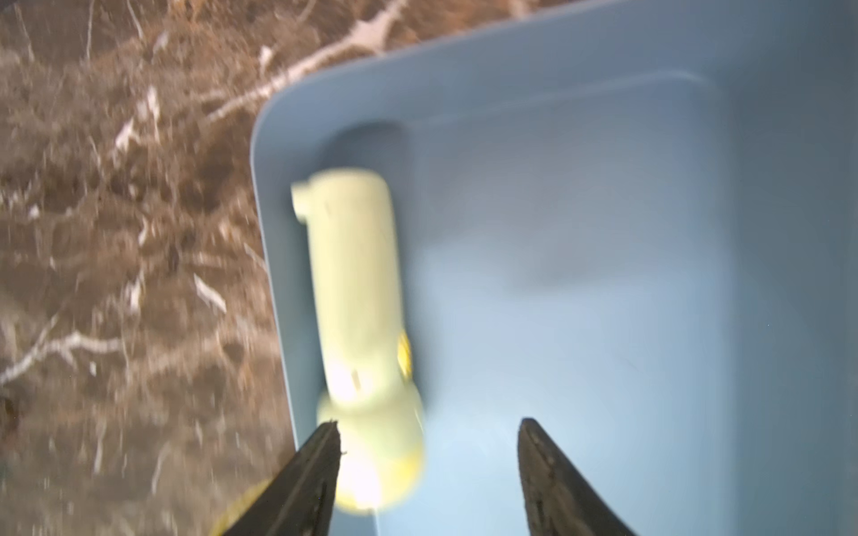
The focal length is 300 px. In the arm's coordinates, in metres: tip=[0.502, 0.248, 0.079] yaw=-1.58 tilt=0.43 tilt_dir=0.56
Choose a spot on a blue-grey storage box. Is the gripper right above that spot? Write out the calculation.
Blue-grey storage box: pixel (612, 153)
Spot straight below the gripper: (456, 365)
Gap right in the image ~ 0.062 m
Gap up in the image ~ 0.091 m
Image right, in the arm's axes = (cos(yaw), sin(yaw)) = (cos(-1.58), sin(-1.58)) = (-0.009, -1.000)
Image up, in the arm's axes = (-sin(yaw), cos(yaw)) = (1.000, -0.009)
Move = gap right * image right + gap up * image up = 0.062 * (-0.009, -1.000) + 0.091 * (1.000, -0.009) = (0.090, -0.063) m
Goal = tip + move = (0.502, 0.248) + (0.090, -0.063) = (0.592, 0.185) m
Length of the move = sqrt(0.090**2 + (-0.063)**2) = 0.110 m
Lined up (within 0.02 m)? 0.110 >= 0.02, so no
